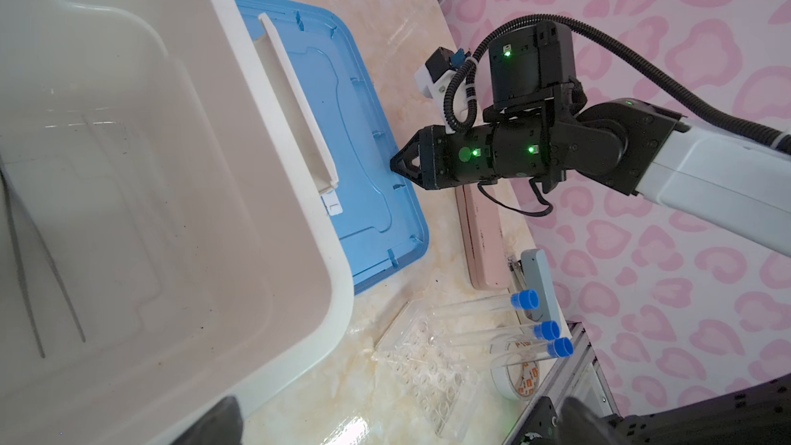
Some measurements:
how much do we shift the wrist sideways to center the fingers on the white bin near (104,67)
19.7 cm left
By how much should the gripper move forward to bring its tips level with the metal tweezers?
14.6 cm
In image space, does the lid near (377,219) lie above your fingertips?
Yes
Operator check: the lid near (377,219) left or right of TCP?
Left
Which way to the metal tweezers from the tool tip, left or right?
Left
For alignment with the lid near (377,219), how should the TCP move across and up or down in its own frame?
1.9 cm left / 8.4 cm down
